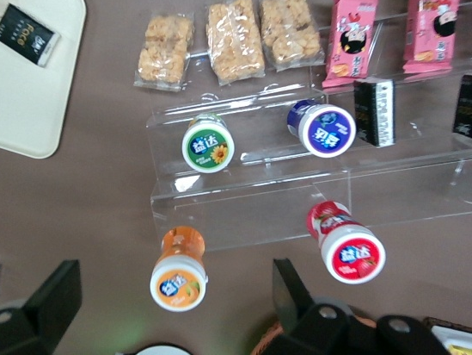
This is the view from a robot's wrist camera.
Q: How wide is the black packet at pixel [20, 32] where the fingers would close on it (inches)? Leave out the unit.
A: 2.0
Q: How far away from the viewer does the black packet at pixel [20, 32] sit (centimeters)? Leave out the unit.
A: 46.0
